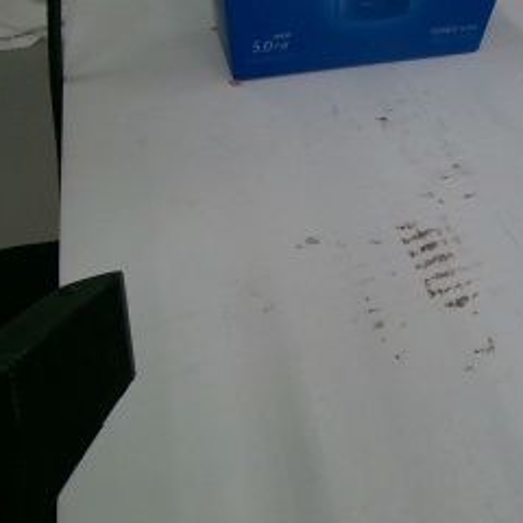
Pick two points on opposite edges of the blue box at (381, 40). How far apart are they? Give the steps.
Physical size ≈ 24.5 cm
Edge pixels: (221, 40), (480, 40)
Size in pixels = 480 - 221 = 259 px
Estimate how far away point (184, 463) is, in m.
0.239
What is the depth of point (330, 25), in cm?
40.0
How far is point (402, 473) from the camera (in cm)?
23.9
